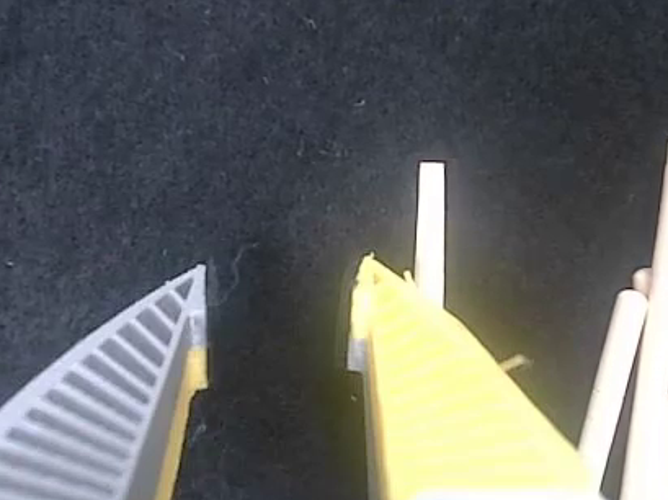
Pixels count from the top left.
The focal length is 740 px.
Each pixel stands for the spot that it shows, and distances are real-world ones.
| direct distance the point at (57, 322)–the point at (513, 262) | 9 centimetres. |
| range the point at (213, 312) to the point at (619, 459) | 9 centimetres. |
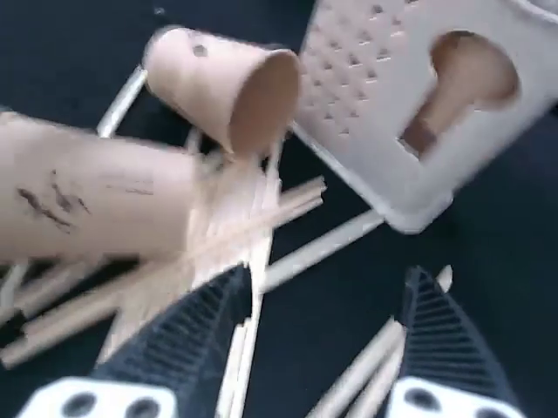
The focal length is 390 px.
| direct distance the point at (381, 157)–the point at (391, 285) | 8 centimetres. |
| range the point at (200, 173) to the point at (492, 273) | 20 centimetres. |
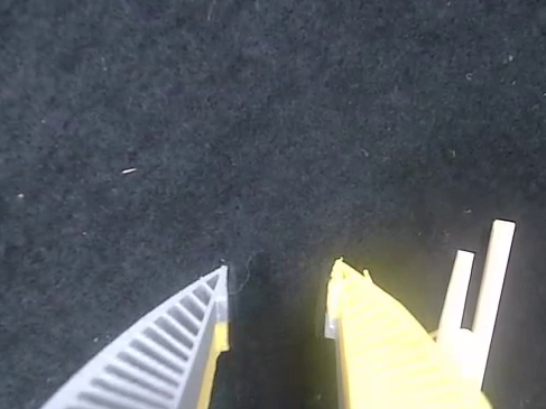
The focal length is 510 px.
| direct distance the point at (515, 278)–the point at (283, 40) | 9 centimetres. |
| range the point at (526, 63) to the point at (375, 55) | 4 centimetres. |
